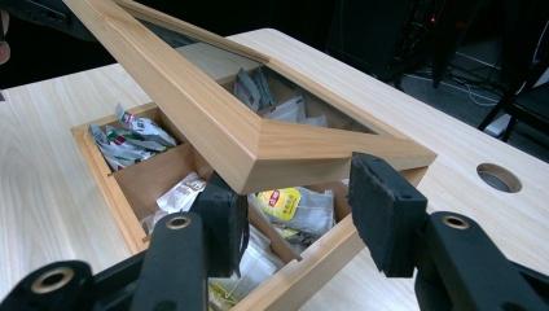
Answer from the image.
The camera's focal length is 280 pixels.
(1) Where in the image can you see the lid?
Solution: <291, 152>
